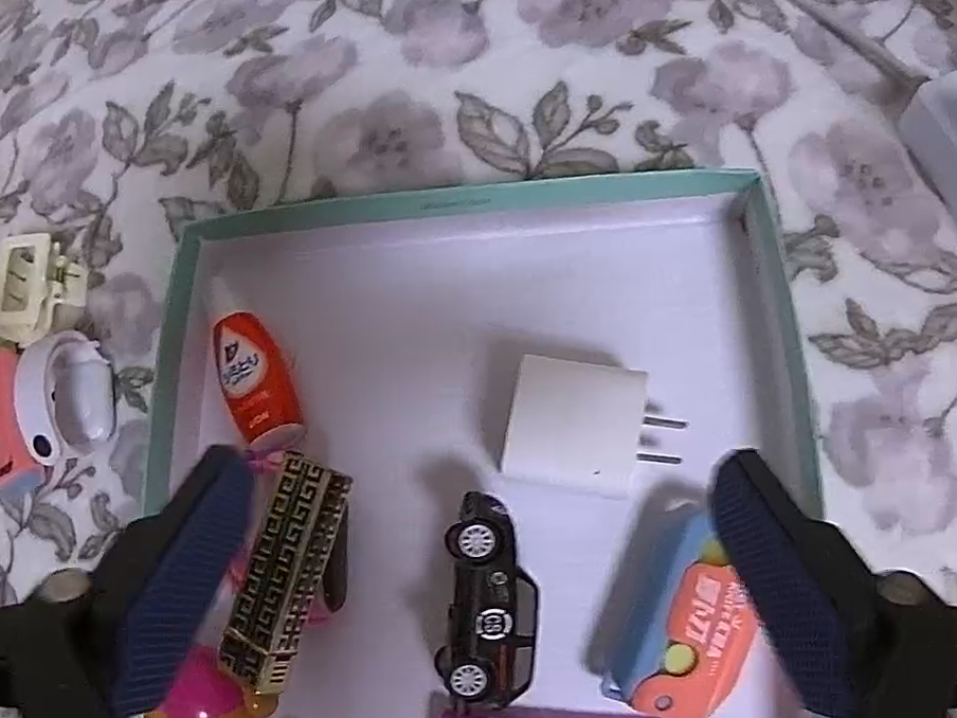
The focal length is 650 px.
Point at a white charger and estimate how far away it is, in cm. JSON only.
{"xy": [579, 416], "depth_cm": 19.7}
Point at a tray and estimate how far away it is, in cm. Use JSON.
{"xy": [402, 307], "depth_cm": 25.0}
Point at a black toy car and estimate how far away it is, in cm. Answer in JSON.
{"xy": [485, 661], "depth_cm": 16.6}
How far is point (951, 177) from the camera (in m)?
0.226
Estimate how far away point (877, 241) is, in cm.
23.4
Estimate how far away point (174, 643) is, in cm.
7.3
